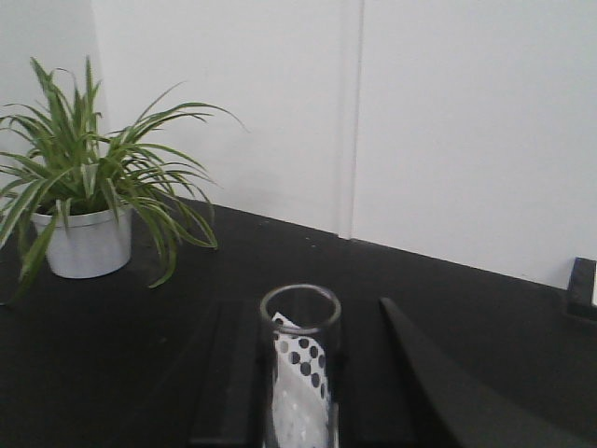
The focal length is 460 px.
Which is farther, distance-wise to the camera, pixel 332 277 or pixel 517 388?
pixel 332 277

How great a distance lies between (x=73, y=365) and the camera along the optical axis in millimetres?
622

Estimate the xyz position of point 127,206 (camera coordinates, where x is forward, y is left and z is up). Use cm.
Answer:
(84.0, 30.9, 0.5)

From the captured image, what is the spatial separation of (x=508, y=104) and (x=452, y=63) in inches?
4.67

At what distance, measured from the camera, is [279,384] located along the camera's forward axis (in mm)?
101

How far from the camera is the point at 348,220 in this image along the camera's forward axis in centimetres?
101.5

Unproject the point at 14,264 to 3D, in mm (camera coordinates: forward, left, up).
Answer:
(871, 530, -103)

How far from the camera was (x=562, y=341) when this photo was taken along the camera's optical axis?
0.704 metres

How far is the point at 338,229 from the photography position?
103.8cm

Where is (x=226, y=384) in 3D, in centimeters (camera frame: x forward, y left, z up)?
(8.6, 1.3, -3.3)

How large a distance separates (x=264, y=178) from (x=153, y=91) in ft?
1.239

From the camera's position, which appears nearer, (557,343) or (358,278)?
(557,343)

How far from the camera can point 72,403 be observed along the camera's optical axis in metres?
0.559

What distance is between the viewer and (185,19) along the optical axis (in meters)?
1.062

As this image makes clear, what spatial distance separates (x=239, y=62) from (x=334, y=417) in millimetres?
1009

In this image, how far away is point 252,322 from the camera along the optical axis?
0.108 meters

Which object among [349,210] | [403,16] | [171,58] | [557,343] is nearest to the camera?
[557,343]

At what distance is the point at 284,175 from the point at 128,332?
0.510 meters

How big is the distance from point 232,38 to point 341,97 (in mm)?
288

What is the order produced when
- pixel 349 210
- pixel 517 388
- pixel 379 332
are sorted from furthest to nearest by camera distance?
pixel 349 210, pixel 517 388, pixel 379 332

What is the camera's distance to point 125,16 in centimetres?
114.7

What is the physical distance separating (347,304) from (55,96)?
2.780 feet

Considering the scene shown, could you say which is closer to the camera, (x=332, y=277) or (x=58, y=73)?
(x=332, y=277)
